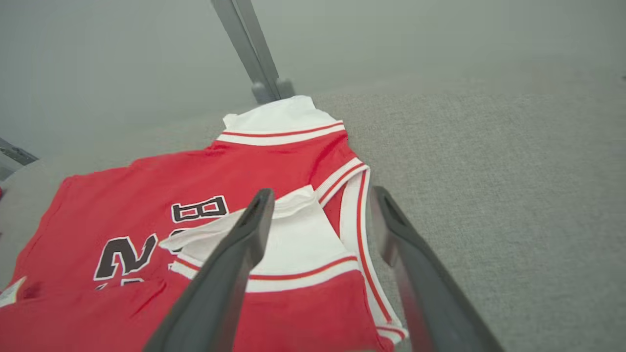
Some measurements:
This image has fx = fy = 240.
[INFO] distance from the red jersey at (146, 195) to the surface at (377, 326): 28.7 cm.
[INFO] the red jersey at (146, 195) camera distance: 29.0 cm.
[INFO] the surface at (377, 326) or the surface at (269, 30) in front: The surface at (377, 326).
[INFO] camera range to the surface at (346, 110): 31.4 cm.
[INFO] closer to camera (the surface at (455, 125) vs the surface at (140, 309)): The surface at (140, 309).
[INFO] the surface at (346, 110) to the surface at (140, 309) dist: 30.2 cm.
